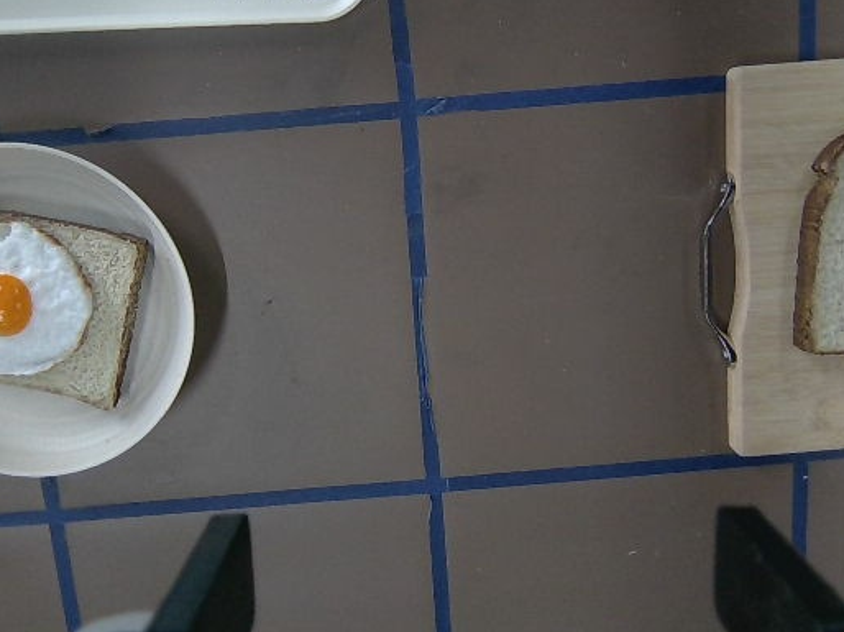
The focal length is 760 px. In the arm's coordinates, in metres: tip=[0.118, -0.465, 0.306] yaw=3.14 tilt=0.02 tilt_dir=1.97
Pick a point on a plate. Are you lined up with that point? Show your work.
Plate: pixel (0, 429)
Where the gripper would land: (438, 290)
Gap right in the picture ≈ -0.272 m
Gap up in the picture ≈ -0.081 m
Picture right, in the arm's axes = (cos(yaw), sin(yaw)) = (cos(3.14), sin(3.14)) = (-1.000, 0.002)
Picture up, in the arm's axes = (-sin(yaw), cos(yaw)) = (-0.002, -1.000)
Move = gap right × picture right + gap up × picture up = -0.272 × (-1.000, 0.002) + (-0.081) × (-0.002, -1.000) = (0.272, 0.080) m
Goal = tip + move = (0.118, -0.465) + (0.272, 0.080) = (0.390, -0.385) m
Distance to move = √(0.272² + 0.080²) = 0.284 m
Lined up (within 0.02 m)? 0.284 ≥ 0.02, so no
